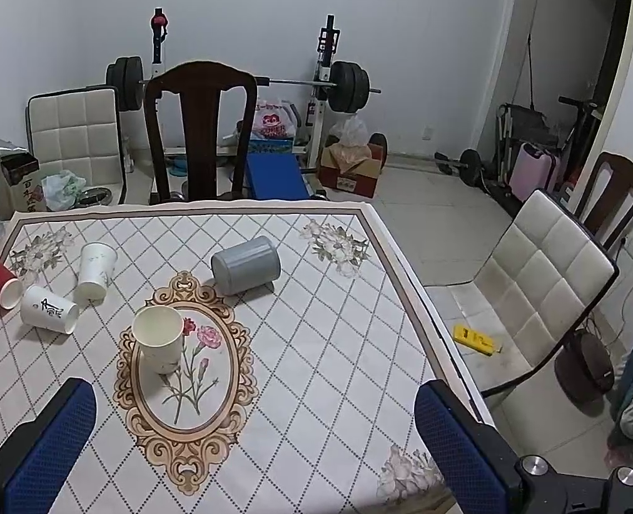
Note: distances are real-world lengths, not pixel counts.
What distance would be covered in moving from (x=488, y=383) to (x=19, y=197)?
5.320 ft

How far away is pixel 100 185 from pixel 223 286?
112.3 cm

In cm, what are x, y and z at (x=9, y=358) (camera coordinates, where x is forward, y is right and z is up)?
(47.1, -50.0, -16.8)

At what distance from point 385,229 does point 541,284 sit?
568 millimetres

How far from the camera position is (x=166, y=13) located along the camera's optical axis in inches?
72.52

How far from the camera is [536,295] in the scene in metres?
1.07

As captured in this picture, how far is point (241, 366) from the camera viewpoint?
57.2 centimetres

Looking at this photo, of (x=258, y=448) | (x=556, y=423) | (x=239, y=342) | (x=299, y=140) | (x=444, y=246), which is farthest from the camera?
(x=299, y=140)

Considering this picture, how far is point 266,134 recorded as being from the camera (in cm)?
225.9

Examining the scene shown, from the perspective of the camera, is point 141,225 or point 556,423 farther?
point 556,423

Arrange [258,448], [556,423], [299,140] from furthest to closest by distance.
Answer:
[299,140] > [556,423] > [258,448]

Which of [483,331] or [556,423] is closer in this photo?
[483,331]

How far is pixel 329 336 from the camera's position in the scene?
653mm

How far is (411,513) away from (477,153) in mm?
3072

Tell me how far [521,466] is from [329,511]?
44.4 cm

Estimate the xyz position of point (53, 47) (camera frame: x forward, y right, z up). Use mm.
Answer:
(1349, -1226, 1061)

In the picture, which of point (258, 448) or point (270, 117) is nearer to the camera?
point (258, 448)

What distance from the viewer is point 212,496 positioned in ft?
1.33

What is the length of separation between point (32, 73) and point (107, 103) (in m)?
0.42

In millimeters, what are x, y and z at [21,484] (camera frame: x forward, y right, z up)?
(57, -65, -53)

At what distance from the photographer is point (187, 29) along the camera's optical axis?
1.96 m

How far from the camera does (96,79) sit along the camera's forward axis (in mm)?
1950

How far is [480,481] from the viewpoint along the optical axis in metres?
0.08
